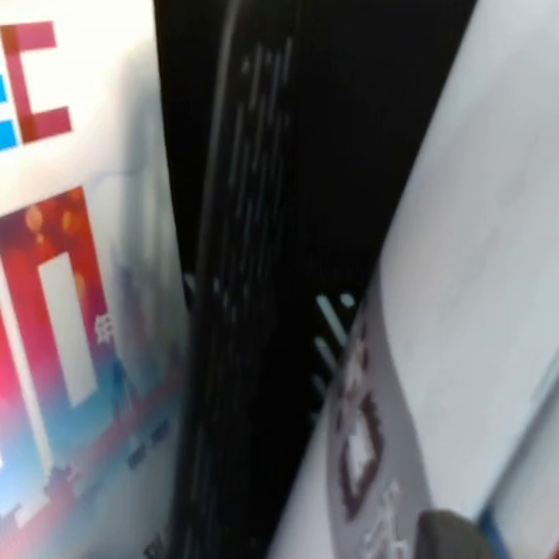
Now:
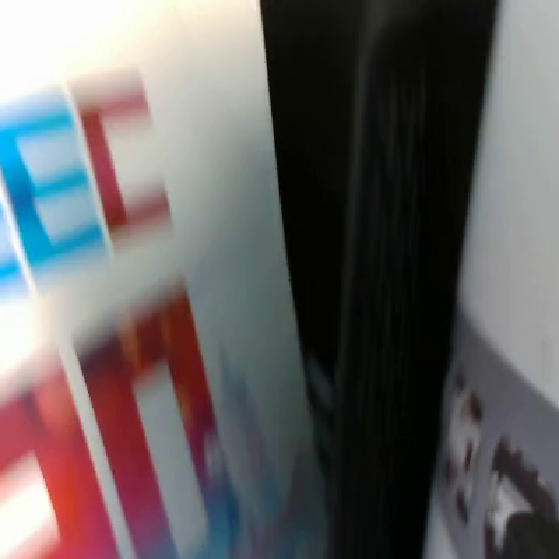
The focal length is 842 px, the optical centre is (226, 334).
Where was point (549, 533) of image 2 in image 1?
on the gripper
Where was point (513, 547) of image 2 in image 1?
on the gripper
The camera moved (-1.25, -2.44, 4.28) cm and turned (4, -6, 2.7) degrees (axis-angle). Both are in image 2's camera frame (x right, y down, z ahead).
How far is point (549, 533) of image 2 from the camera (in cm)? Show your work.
Match in image 1: it moves with the camera, so can't triangulate
Depth ≈ 10.4 cm
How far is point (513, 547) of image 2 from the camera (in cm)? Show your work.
Match in image 1: it moves with the camera, so can't triangulate
Depth ≈ 10.9 cm
